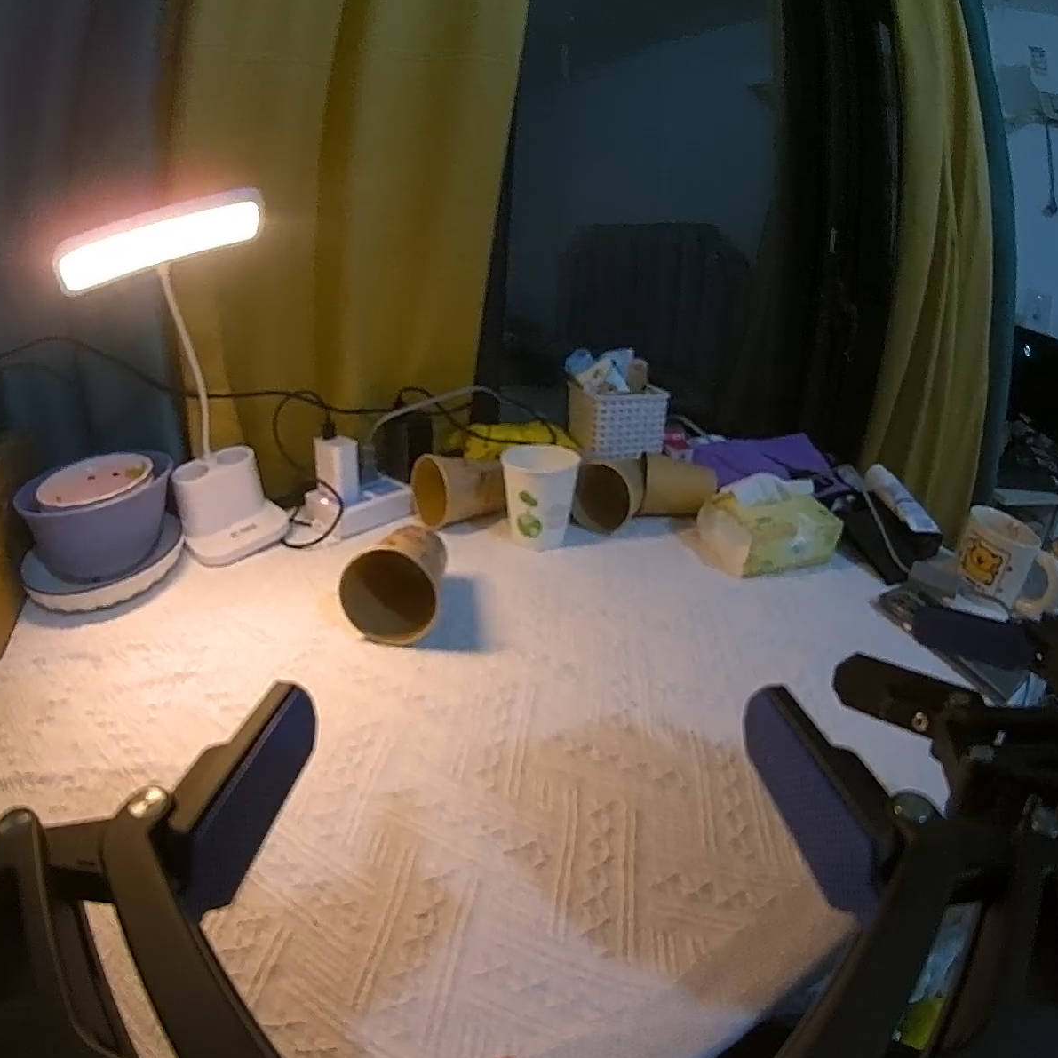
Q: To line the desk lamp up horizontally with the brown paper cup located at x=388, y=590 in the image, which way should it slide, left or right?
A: right
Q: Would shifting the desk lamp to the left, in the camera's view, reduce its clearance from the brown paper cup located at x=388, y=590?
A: no
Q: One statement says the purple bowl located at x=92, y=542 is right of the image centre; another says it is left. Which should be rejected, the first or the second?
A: the first
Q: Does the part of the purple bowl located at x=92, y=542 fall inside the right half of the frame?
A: no
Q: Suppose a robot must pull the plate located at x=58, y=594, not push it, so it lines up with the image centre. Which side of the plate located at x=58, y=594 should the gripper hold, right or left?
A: right
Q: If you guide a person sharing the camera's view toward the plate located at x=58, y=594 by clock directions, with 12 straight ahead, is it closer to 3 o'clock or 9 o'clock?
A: 9 o'clock
